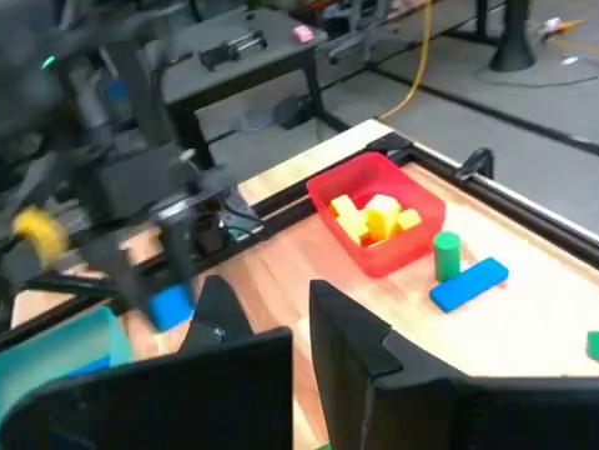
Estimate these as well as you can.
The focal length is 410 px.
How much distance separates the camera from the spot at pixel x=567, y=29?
~280.5cm.
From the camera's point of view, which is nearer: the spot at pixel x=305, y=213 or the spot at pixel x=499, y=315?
The spot at pixel x=499, y=315.
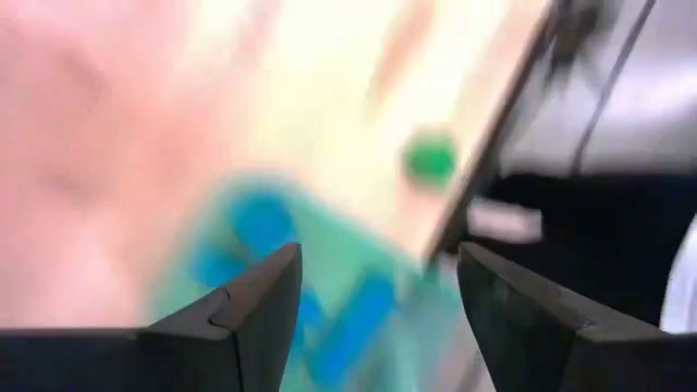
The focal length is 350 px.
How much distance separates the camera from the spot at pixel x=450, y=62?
~29.4cm.
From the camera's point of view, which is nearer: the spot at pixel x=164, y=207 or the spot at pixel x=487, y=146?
The spot at pixel x=164, y=207.
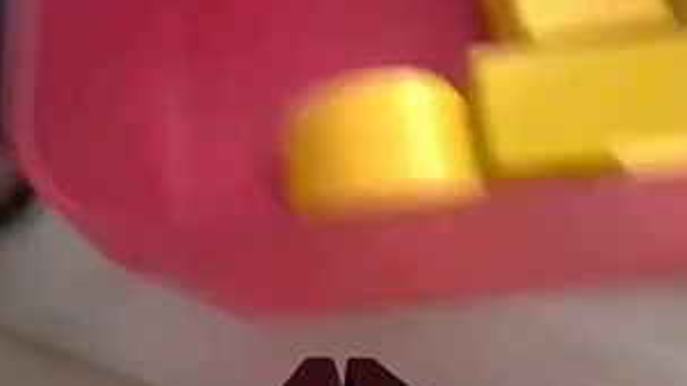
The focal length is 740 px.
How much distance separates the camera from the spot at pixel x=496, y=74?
~13.4cm.
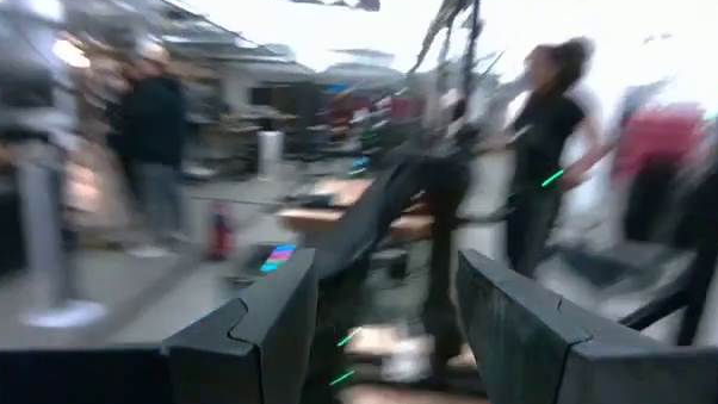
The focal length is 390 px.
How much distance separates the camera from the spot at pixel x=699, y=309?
~57.4cm.
